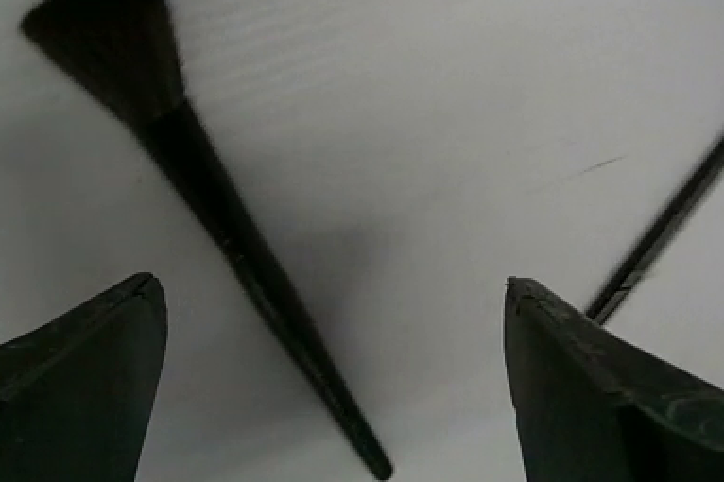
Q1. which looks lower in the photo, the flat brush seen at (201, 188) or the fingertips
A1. the fingertips

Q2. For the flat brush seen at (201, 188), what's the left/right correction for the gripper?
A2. 3.4 cm left

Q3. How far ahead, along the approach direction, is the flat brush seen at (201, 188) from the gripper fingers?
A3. 3.9 cm

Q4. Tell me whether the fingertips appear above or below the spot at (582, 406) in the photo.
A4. above

